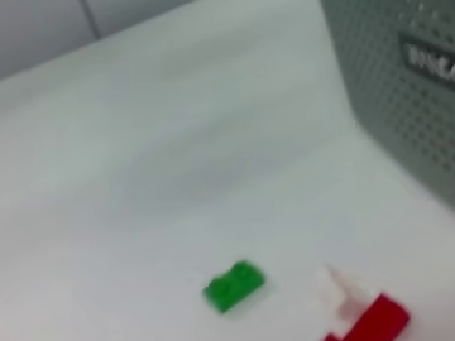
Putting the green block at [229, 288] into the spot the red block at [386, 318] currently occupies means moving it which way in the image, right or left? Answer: Right
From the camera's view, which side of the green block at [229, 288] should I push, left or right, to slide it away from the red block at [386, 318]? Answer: Right
